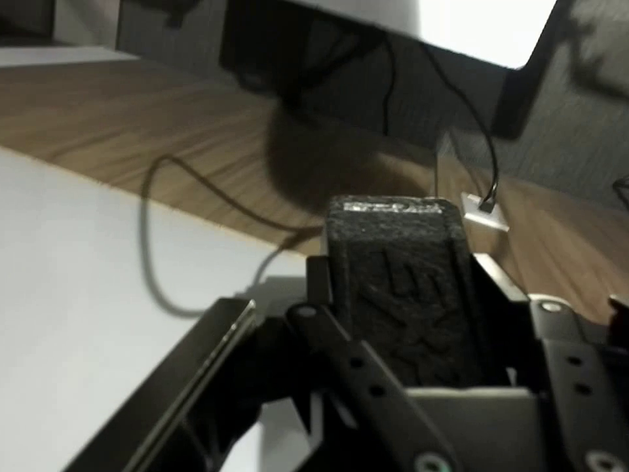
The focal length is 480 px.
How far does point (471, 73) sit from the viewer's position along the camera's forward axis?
49.43 inches

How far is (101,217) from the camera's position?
1.805 ft

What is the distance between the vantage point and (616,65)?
1.217 metres

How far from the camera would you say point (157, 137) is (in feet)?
2.722

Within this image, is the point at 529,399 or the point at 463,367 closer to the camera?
the point at 529,399

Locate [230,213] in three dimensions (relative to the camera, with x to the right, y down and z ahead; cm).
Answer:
(-11.3, -3.0, 64.4)

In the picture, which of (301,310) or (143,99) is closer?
(301,310)

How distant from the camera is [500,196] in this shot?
112.5cm

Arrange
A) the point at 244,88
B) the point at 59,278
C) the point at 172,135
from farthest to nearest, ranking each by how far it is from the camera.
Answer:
the point at 244,88
the point at 172,135
the point at 59,278

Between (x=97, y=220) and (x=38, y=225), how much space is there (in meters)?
0.059

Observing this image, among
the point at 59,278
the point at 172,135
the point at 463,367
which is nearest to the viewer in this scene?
the point at 463,367

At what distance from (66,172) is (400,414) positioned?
2.117 ft

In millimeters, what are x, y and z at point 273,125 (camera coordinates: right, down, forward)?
(-95, -258, 1123)

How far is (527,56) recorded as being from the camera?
45.3cm

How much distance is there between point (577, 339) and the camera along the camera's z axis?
4.37 inches

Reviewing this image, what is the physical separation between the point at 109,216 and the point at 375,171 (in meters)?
0.594

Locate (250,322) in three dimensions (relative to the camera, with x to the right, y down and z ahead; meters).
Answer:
(-0.016, 0.021, 0.117)

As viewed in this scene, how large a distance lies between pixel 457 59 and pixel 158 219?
977 mm

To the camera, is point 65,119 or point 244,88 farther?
point 244,88

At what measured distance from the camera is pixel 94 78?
3.489ft

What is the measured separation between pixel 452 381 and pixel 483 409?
0.145 ft

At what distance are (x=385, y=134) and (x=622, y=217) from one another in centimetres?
67.3

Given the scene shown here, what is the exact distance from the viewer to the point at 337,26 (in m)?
1.273
